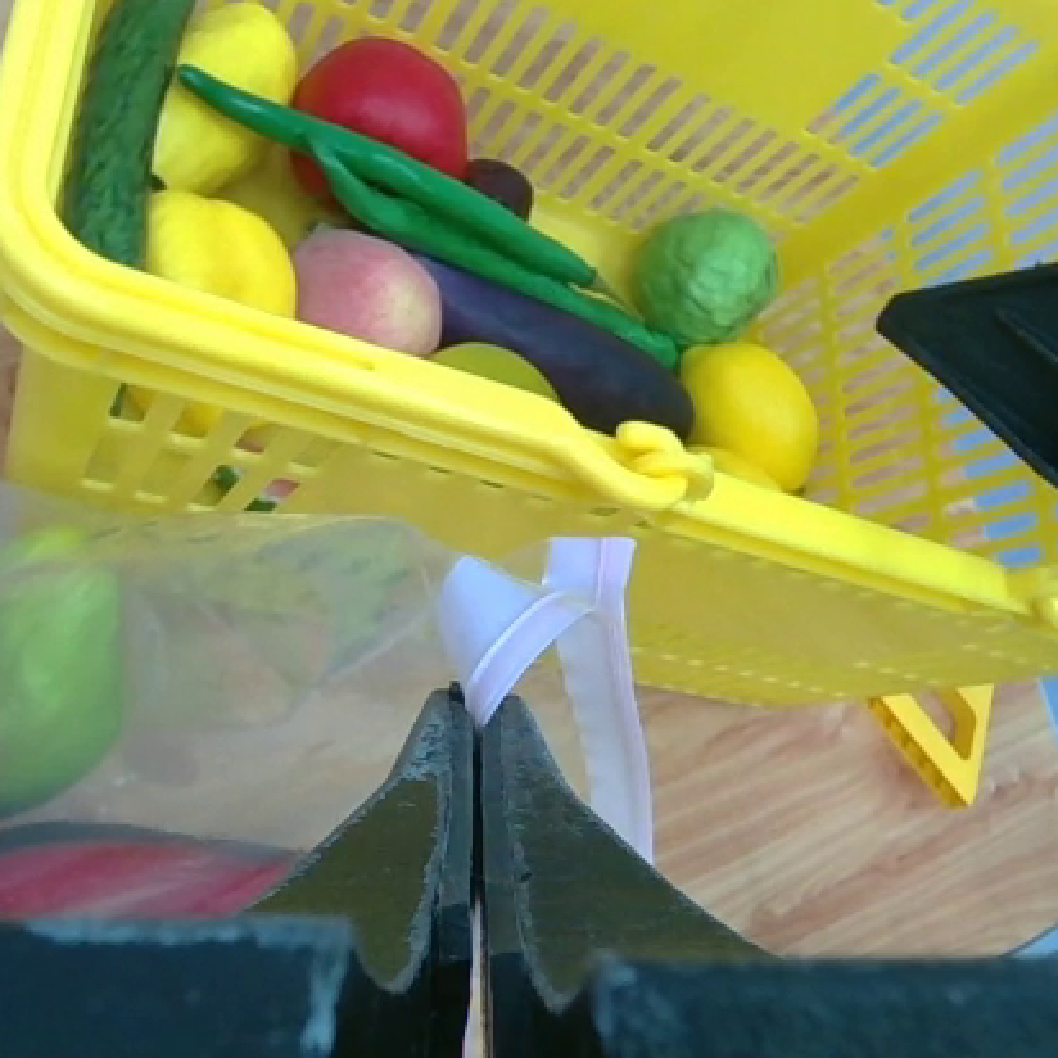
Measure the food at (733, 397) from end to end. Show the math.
Real size ≈ 7.8 cm
Opposite edges: (682, 371), (819, 441)
Size in pixels = sqrt((819 - 682)^2 + (441 - 371)^2) = 154 px
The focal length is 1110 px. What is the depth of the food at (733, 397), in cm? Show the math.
Distance from the camera = focal length * real size / size in pixels = 1110 * 7.8 / 154 = 56.2 cm
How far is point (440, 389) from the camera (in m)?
0.23
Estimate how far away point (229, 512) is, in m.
0.31
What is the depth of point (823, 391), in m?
0.59
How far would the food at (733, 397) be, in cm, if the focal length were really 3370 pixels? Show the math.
Distance from the camera = focal length * real size / size in pixels = 3370 * 7.8 / 154 = 170.7 cm
